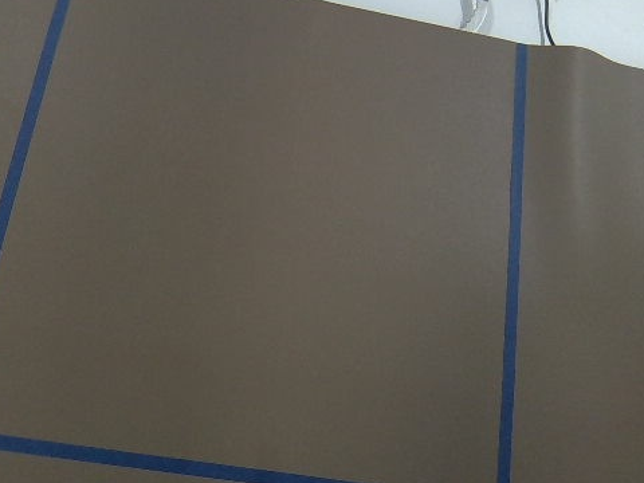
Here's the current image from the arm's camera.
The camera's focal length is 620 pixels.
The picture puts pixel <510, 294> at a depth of 20 inches.
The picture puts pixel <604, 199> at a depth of 22 inches.
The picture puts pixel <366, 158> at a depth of 21 inches.
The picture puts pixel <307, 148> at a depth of 20 inches.
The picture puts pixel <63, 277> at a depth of 18 inches.
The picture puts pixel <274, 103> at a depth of 20 inches.
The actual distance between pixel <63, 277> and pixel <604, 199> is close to 18 inches.
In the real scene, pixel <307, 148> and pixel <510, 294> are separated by 8 inches, point to point.
